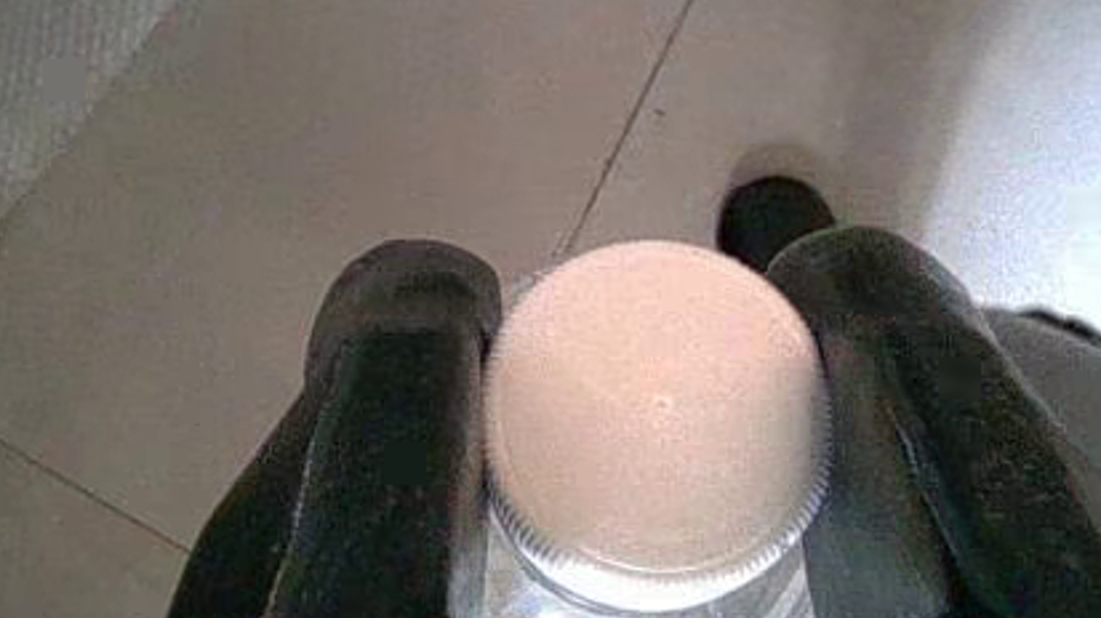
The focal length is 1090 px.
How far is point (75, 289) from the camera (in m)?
0.70
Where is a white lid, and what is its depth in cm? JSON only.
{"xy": [651, 390], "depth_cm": 8.1}
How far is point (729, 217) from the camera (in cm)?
62.0
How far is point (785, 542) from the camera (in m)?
0.08
